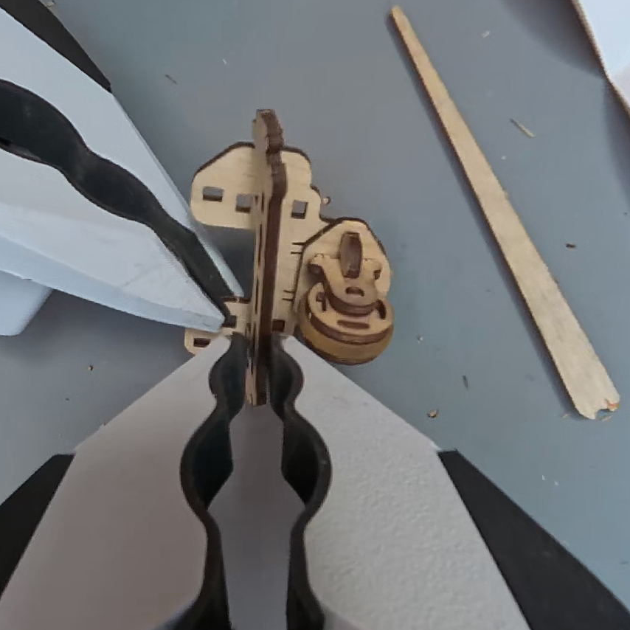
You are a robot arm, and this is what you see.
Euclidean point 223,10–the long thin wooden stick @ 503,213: 9 cm.
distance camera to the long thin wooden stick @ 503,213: 14 cm.
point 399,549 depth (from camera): 8 cm.
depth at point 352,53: 16 cm.
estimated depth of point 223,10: 17 cm.
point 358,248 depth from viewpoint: 14 cm.
